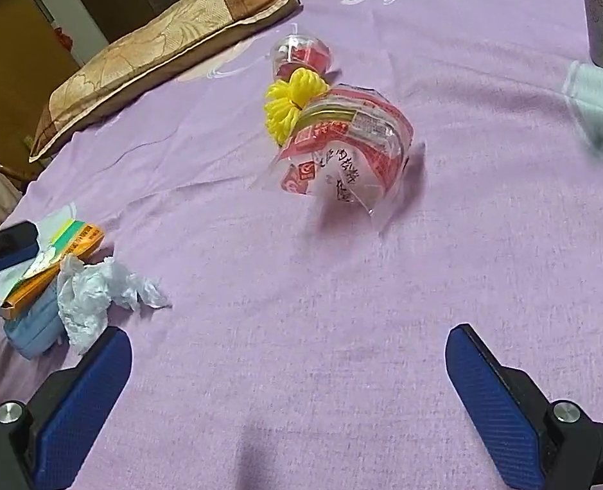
Measured from the camera, the point at x=370, y=446 is 0.12 m away.
The range from the camera to the point at x=111, y=11 is 1.96 m.
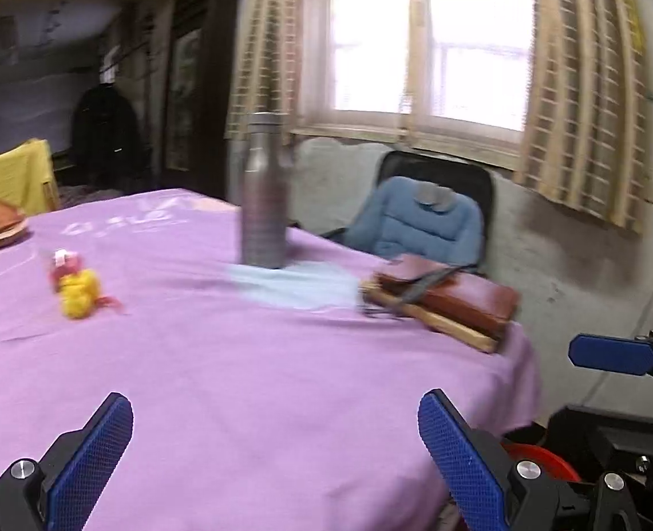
Measured from the camera, the point at x=463, y=79 is 1.06 m away.
The range from the camera to the point at x=161, y=165 is 2.12 m.
